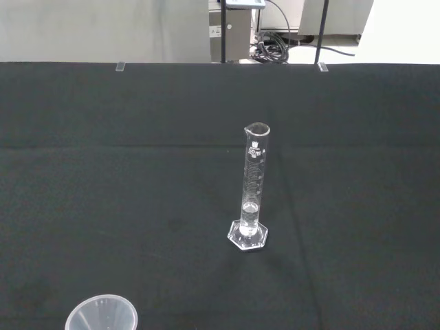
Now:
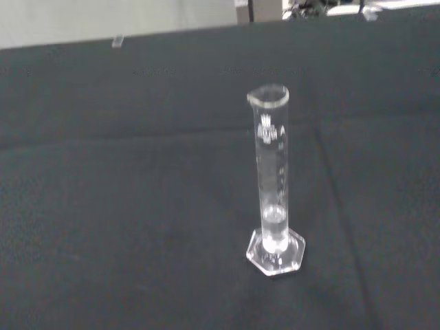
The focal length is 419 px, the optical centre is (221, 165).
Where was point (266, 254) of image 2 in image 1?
[241, 236]
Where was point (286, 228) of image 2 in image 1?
[257, 219]
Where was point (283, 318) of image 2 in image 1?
[252, 276]
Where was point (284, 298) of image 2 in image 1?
[252, 264]
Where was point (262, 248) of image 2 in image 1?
[239, 232]
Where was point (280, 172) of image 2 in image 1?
[259, 178]
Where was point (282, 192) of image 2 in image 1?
[258, 192]
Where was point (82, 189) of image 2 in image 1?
[101, 183]
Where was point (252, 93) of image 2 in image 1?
[247, 127]
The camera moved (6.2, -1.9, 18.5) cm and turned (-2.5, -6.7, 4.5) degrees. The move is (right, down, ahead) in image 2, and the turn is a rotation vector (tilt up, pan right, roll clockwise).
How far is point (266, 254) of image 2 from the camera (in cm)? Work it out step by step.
Same point in image 1: (241, 236)
Lens distortion: small
Corrected for the turn = (241, 236) rotated by (2.5, 6.7, -4.5) degrees = (295, 214)
Shift in y = 214 - 254 = -40 px
Pixels from centre = 214 - 165 = 49 px
Depth = (focal length × move down - pixels from centre × move ahead) / shift = (419 × (-1.9) - 49 × 18.5) / (-40) = (-796.1 - 906.5) / (-40) = -1702.6 / (-40) = 42.6 cm
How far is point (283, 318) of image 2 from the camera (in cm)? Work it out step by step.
Same point in image 1: (252, 276)
Lens distortion: small
Corrected for the turn = (252, 276) rotated by (2.5, 6.7, -4.5) degrees = (309, 254)
Shift in y = 254 - 318 = -64 px
Pixels from centre = 254 - 165 = 89 px
Depth = (focal length × move down - pixels from centre × move ahead) / shift = (419 × (-1.9) - 89 × 18.5) / (-64) = (-796.1 - 1646.5) / (-64) = -2442.6 / (-64) = 38.2 cm
